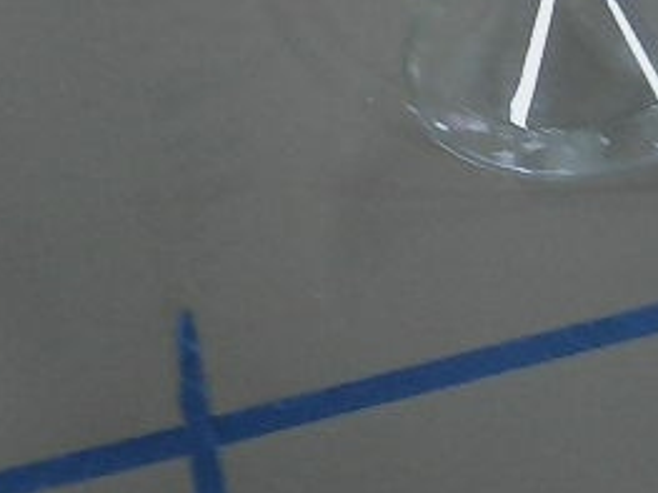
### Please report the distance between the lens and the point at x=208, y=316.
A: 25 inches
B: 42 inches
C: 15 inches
C

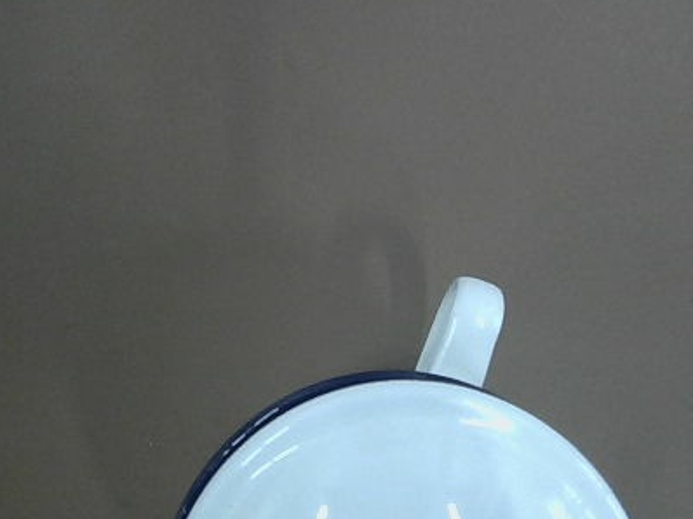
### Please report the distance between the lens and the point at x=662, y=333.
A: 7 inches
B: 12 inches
B

